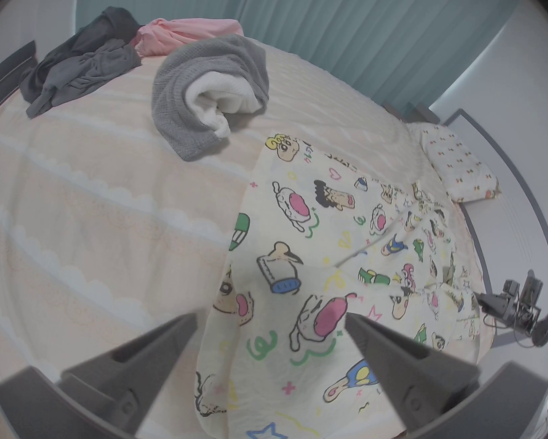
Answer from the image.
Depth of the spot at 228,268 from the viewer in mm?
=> 123
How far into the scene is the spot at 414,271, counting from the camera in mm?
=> 213
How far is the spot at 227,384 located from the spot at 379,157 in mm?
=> 461
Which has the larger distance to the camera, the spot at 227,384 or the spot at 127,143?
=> spot at 127,143
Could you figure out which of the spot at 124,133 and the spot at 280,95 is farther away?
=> spot at 280,95
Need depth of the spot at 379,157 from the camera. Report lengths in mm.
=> 356
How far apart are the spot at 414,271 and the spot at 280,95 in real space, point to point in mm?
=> 414
